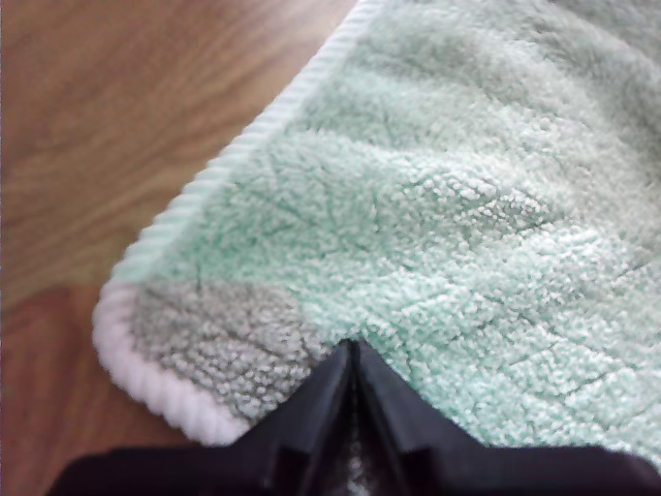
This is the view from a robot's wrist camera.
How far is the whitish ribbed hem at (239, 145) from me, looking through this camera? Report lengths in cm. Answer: 16.0
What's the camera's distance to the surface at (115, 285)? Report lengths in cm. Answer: 13.6
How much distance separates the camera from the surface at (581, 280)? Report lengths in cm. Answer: 14.6
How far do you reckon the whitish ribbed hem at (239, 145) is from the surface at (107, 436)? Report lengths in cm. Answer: 9.7
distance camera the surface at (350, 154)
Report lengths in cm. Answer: 15.9
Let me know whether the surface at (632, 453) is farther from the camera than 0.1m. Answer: Yes
